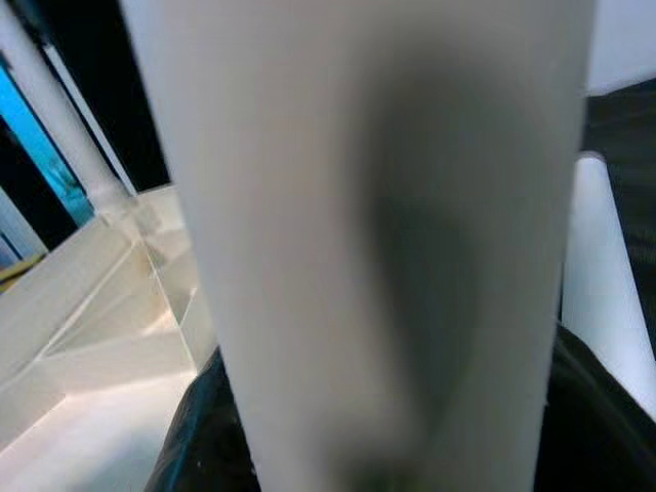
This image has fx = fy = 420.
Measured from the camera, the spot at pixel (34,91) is 44.6 centimetres away.
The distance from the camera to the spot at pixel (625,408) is 6.2 centimetres.
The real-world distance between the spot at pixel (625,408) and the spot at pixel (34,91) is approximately 55.9 centimetres.
